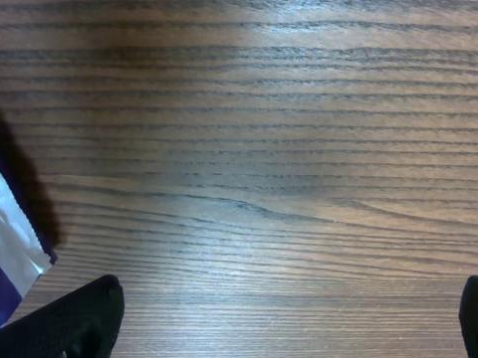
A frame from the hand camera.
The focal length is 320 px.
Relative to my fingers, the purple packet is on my left.
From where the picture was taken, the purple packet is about 12.8 centimetres away.
